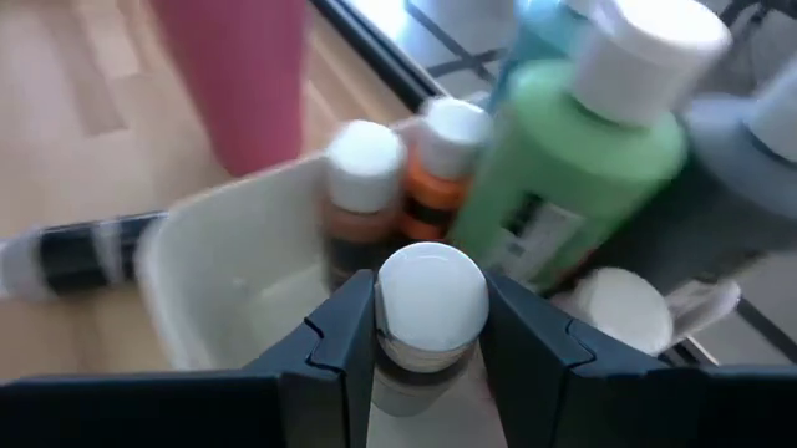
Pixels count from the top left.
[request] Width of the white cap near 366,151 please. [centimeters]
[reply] 2.6 centimeters
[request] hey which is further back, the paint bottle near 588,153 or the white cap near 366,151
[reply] the white cap
